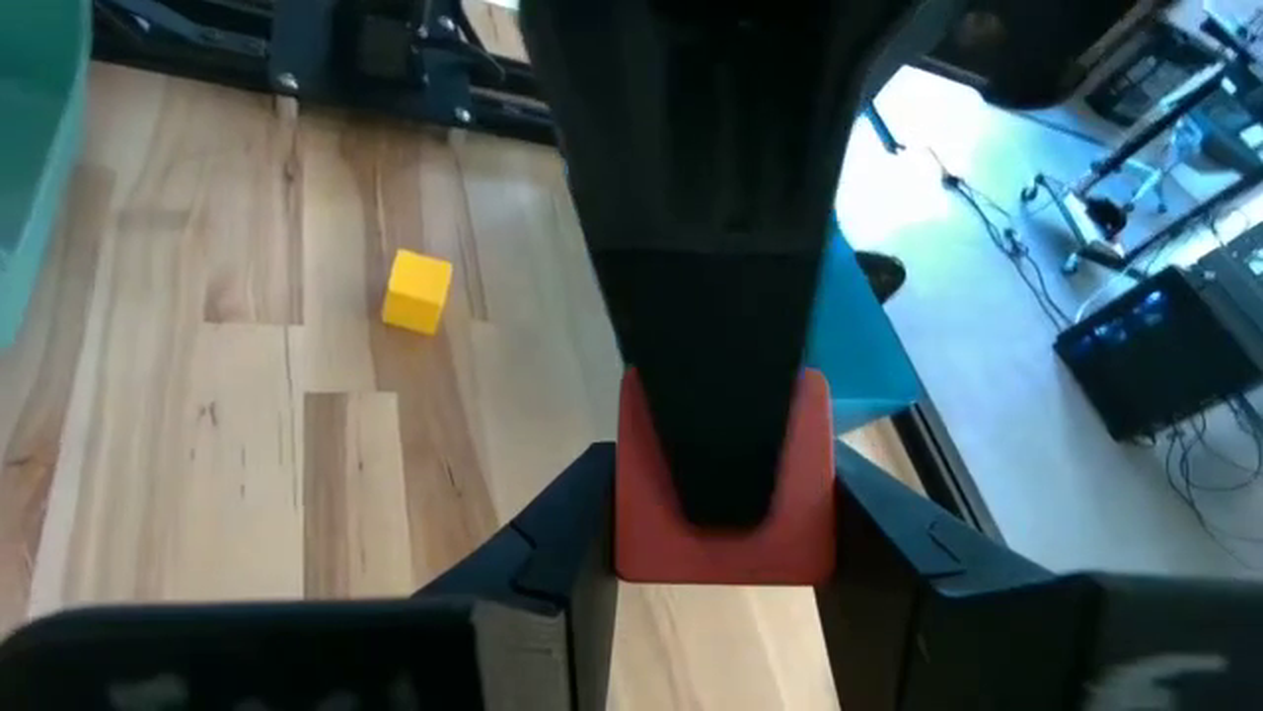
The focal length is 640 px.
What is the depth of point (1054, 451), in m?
2.169
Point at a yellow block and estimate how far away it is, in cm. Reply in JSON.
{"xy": [419, 285], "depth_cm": 34.2}
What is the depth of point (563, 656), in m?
0.064
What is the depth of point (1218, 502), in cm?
233.9
